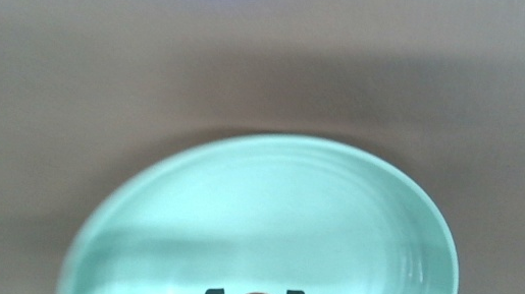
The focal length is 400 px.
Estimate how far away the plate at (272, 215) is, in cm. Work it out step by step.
Real span ~ 17.6 cm
Edge pixels: (74, 241), (455, 251)
Apparent span = sqrt((455 - 74)**2 + (251 - 241)**2) = 381 px
Depth = focal length * real span / apparent span = 400 * 17.6 / 381 = 18.5 cm
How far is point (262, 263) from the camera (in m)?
0.209
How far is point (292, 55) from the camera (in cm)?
17.3
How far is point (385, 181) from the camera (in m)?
0.186
